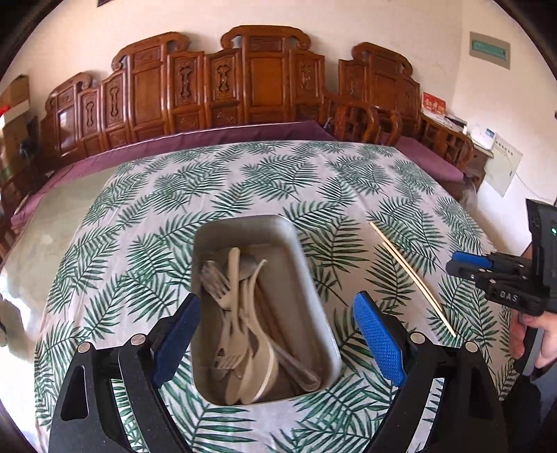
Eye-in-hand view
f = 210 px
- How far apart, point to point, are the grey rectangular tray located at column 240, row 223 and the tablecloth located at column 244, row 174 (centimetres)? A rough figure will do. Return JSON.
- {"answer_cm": 22}
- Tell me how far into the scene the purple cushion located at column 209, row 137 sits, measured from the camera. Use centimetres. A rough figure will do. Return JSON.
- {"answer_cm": 93}
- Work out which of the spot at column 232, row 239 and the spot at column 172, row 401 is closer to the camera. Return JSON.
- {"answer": "spot at column 172, row 401"}
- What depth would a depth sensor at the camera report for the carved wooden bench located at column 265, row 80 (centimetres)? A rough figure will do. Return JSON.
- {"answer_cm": 98}
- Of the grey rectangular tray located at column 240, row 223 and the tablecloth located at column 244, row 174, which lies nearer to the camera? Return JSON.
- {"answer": "grey rectangular tray"}
